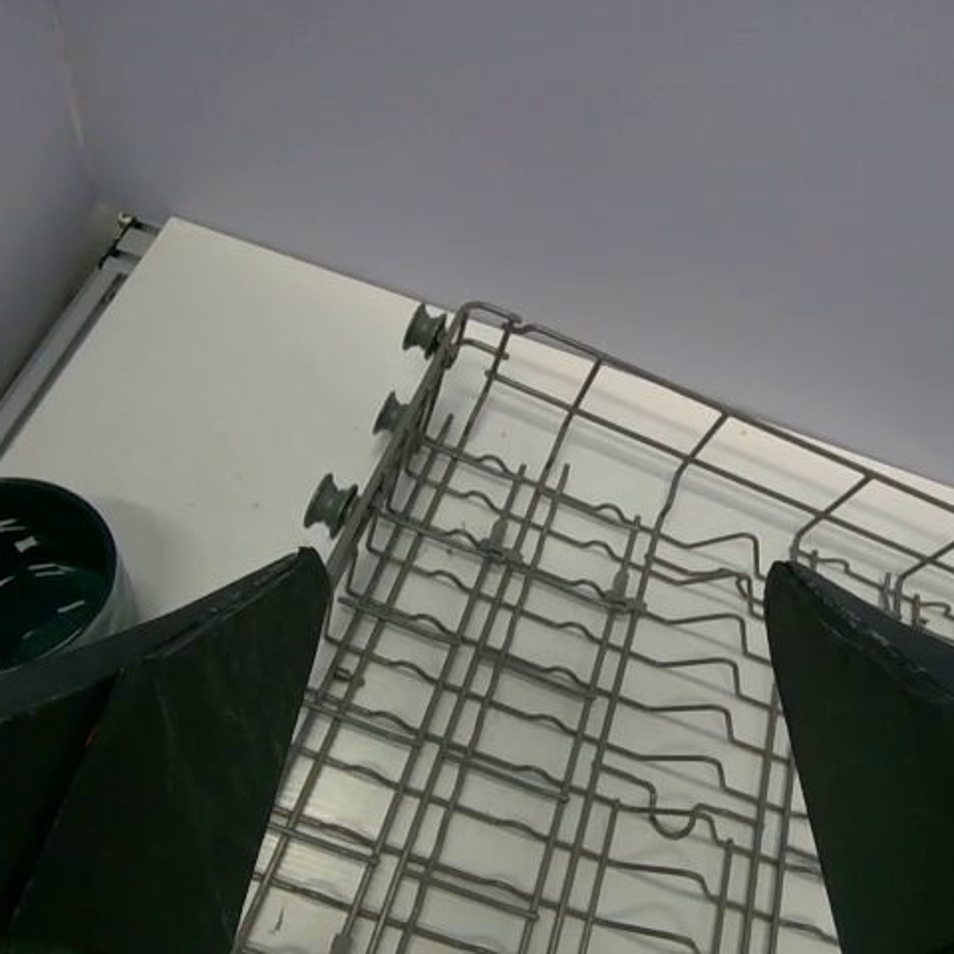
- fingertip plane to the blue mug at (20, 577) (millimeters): 123
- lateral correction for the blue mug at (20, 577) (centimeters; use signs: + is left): 27.2
